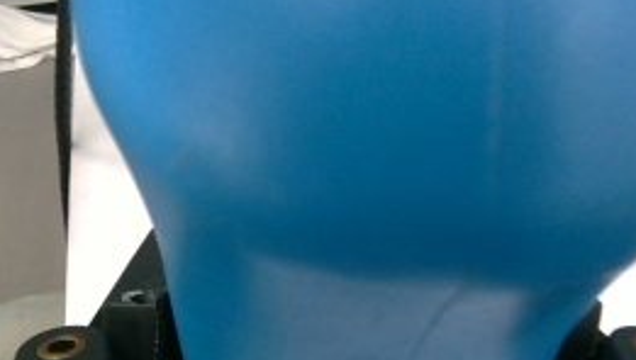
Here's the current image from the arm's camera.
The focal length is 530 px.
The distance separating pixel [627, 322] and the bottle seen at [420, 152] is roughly 31.0 cm.
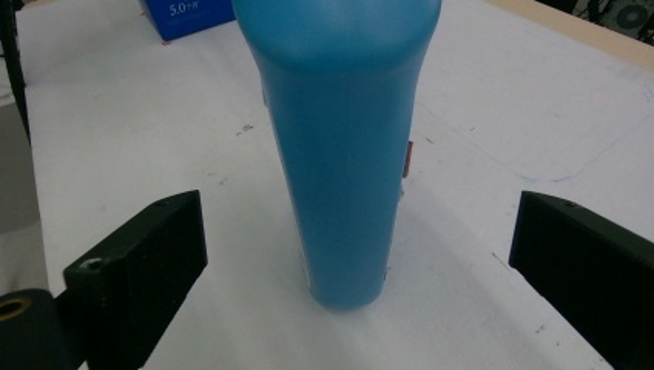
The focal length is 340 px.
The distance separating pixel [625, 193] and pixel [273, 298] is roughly 24.4 cm.
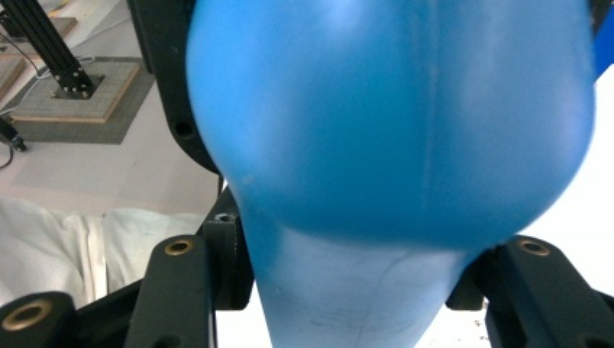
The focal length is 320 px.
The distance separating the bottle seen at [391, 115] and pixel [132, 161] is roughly 127.5 cm.
